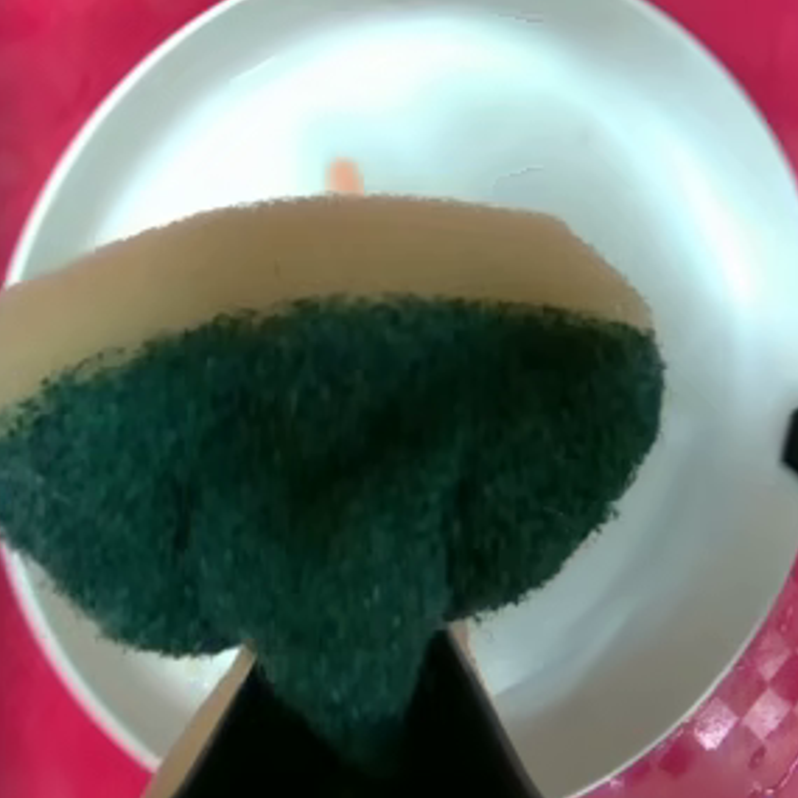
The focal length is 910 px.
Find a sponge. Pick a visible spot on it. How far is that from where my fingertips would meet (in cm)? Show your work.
Where the fingertips would meet: at (356, 660), depth ≈ 9.5 cm
Sponge: at (303, 415), depth ≈ 6.8 cm
Ahead = object depth - fingertip depth = 6.8 - 9.5 = -2.7 cm
Right of the fingertips ≈ -0.4 cm
Down from the fingertips ≈ -2.8 cm
Straight-line distance = √(ahead² + right² + down²) = √((-2.7)² + (-0.4)² + (-2.8)²) = 3.9 cm
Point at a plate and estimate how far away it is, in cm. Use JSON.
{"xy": [441, 68], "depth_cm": 19.5}
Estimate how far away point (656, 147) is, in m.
0.211
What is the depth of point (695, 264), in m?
0.220
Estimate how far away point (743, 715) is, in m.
0.245
